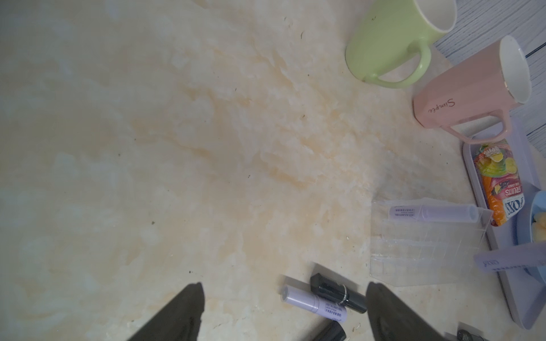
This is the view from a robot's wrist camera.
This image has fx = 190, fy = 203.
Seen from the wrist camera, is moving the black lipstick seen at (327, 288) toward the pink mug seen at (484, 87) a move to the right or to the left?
right
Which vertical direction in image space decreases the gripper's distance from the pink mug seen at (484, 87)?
up
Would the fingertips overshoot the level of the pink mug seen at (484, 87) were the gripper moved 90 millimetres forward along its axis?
no
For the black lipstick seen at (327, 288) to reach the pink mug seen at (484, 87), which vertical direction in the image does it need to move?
up
